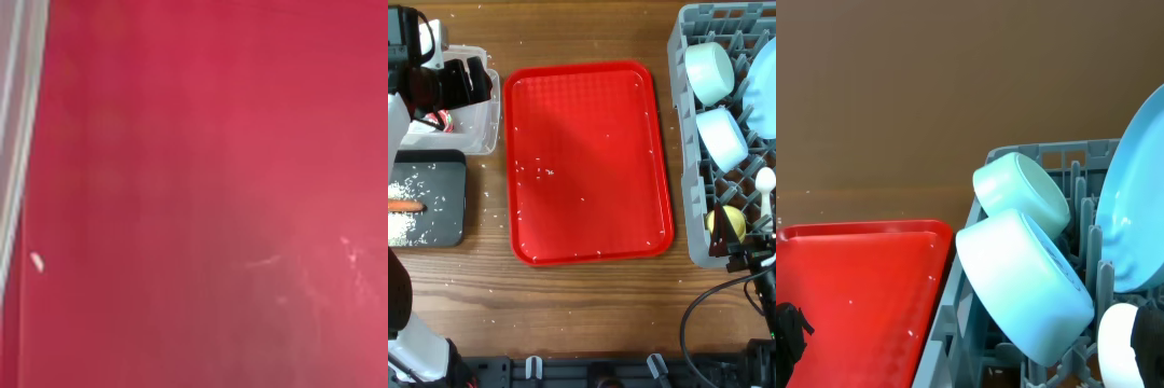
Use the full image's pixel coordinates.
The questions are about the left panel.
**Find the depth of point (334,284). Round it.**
32 cm

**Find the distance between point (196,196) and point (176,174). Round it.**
1 cm

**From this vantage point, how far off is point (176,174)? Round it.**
29 cm

